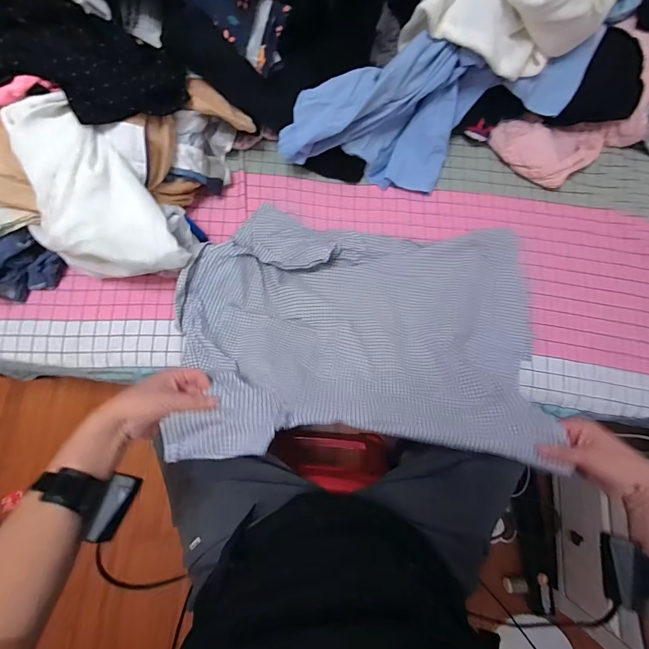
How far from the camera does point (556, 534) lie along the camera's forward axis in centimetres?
100.3

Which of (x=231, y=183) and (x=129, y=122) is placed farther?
(x=231, y=183)

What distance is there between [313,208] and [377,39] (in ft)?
1.108

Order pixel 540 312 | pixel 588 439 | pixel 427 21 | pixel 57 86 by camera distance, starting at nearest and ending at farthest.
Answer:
pixel 588 439 < pixel 57 86 < pixel 427 21 < pixel 540 312

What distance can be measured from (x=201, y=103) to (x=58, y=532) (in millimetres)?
695

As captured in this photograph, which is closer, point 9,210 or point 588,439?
point 588,439

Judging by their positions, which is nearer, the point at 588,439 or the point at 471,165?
the point at 588,439

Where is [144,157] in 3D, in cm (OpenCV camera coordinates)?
(-31.2, -28.9, 59.1)

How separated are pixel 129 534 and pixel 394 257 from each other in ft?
3.880

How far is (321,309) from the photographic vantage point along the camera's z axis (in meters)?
0.676

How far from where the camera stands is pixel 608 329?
70.1 centimetres

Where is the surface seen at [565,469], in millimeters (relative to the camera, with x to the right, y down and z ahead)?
(331, 199, 468)

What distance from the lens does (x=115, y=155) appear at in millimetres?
557

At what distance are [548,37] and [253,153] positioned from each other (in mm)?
606

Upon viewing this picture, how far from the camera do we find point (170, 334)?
688 millimetres

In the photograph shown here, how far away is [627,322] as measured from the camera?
2.313 ft

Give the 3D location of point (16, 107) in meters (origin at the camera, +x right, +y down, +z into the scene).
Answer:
(-0.460, -0.325, 0.510)

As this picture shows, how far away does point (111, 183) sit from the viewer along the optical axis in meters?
0.543

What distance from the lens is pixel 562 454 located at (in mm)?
469

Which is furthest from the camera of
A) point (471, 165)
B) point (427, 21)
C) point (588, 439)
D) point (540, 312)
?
point (471, 165)

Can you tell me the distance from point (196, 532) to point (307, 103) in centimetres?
78.0

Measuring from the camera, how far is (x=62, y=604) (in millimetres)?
1025

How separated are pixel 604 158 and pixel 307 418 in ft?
2.980
